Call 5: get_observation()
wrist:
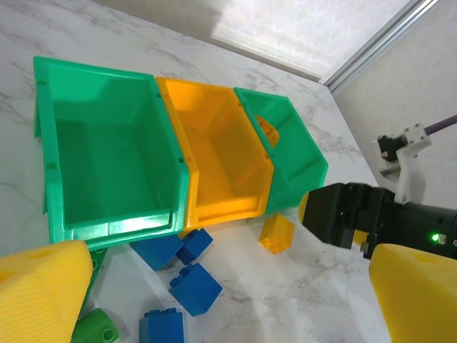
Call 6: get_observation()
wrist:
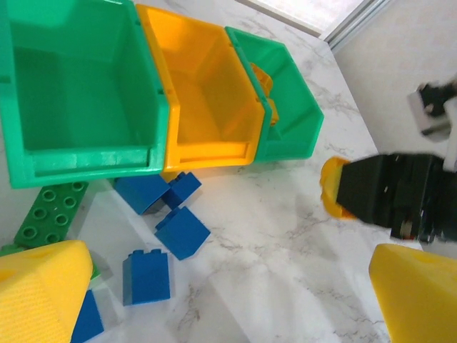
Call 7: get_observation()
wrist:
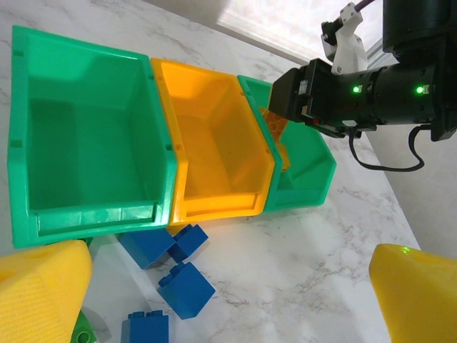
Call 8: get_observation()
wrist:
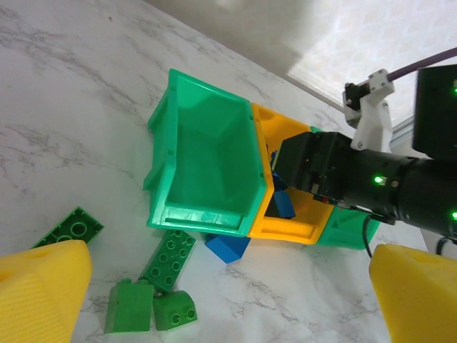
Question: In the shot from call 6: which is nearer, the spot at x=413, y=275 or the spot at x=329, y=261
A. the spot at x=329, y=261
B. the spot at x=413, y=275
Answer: B

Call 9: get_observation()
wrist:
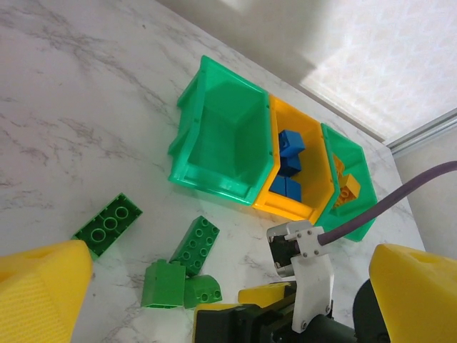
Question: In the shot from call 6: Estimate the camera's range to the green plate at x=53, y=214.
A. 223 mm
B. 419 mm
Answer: A

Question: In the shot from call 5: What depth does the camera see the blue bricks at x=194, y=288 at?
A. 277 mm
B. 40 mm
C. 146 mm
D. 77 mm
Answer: A

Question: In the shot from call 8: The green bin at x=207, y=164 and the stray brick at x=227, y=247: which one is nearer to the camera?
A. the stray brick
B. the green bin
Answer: A

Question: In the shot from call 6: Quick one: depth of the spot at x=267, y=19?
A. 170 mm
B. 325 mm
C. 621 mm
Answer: C

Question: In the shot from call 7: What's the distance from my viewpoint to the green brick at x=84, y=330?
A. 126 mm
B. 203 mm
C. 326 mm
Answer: B

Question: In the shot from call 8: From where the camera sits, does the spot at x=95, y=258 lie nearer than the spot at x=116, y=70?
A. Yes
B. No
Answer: A

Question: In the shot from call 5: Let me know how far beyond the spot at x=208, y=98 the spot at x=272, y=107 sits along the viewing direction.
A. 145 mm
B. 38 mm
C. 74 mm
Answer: C

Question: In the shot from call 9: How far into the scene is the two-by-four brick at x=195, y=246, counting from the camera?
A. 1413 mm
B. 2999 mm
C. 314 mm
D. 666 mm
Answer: C

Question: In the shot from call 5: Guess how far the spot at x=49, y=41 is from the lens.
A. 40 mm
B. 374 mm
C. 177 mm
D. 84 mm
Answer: B

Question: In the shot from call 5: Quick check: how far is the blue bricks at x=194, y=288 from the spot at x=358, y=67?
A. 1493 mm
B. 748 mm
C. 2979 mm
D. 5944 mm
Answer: B

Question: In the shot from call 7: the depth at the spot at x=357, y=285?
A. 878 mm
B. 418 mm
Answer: B

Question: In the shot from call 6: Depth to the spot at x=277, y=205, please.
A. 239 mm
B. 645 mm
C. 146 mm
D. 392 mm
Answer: D

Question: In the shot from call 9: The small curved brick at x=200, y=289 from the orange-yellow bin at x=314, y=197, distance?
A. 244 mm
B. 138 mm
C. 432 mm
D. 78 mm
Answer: A

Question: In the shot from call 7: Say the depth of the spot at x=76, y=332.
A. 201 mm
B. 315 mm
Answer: A

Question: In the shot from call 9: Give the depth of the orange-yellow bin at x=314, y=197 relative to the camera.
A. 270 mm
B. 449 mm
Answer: B

